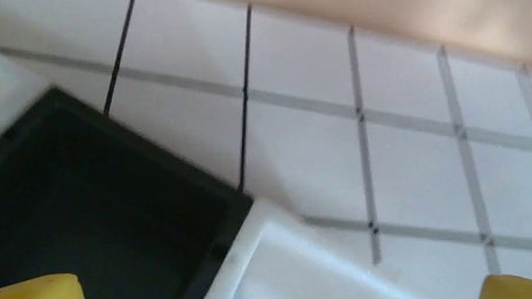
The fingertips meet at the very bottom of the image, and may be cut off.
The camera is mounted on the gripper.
The gap from the gripper tips to the black container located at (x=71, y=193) is around 0.23 m.
